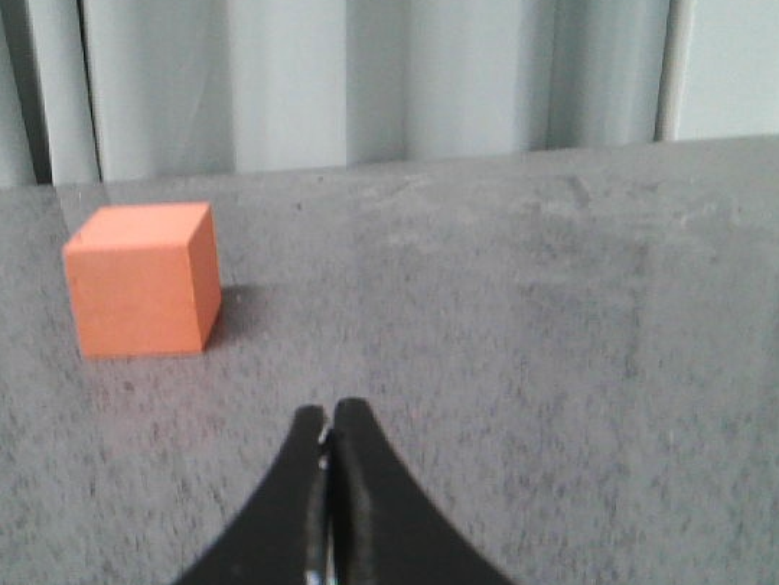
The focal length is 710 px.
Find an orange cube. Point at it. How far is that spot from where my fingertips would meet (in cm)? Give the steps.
Where the fingertips would meet: pixel (348, 457), depth ≈ 11.7 cm
Orange cube: pixel (140, 263), depth ≈ 34.2 cm
Forward = object depth - fingertip depth = 34.2 - 11.7 = 22.5 cm
Right of the fingertips ≈ -9.4 cm
Down from the fingertips ≈ -3.1 cm
Distance = √(forward² + right² + down²) = √(22.5² + (-9.4)² + (-3.1)²) = 24.6 cm
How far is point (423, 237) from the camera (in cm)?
49.2
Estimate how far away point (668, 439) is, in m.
0.280
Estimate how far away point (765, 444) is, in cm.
27.4
